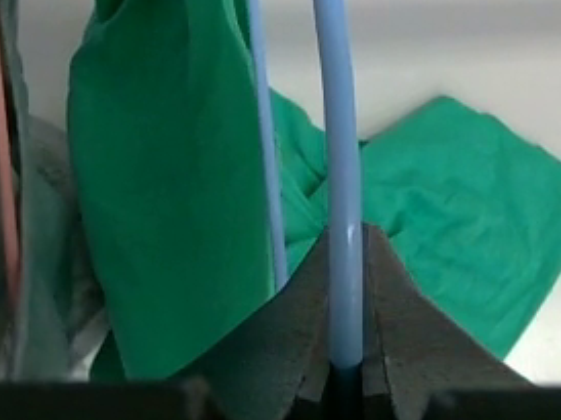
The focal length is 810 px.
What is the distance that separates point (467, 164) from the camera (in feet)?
1.823

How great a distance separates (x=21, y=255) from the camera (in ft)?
0.896

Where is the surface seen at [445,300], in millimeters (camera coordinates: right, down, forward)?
(113, 61, 546)

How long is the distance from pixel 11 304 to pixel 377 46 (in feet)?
1.240

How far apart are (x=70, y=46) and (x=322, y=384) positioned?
51.9 cm

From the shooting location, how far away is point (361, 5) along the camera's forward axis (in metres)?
0.580

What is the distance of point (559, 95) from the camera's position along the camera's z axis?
1.897 feet

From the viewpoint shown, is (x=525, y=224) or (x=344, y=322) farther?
(x=525, y=224)

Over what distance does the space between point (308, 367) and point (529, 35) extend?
0.553 m

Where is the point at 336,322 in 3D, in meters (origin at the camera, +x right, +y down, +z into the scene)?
(0.007, 0.013, 0.097)

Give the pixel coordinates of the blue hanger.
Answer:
(338, 152)

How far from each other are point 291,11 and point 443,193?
0.561 feet

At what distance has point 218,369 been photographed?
83mm

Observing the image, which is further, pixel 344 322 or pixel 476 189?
pixel 476 189

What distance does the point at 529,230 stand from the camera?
557 millimetres

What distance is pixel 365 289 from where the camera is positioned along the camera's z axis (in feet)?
0.352

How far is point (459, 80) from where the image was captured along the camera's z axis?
0.576 metres
